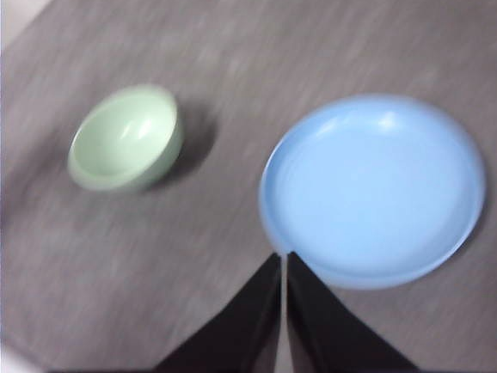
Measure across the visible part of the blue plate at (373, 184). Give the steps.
Real size ≈ 19.9 cm
Opposite edges: (285, 135), (459, 244)
Size in pixels = sqrt((459 - 285)^2 + (244 - 135)^2) = 205 px
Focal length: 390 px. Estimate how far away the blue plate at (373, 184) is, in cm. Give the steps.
Depth = focal length * real size / size in pixels = 390 * 19.9 / 205 = 37.9 cm
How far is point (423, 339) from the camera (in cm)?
30.7
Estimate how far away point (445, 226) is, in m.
0.34
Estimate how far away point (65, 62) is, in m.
0.65
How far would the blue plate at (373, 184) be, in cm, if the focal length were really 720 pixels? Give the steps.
Depth = focal length * real size / size in pixels = 720 * 19.9 / 205 = 69.9 cm
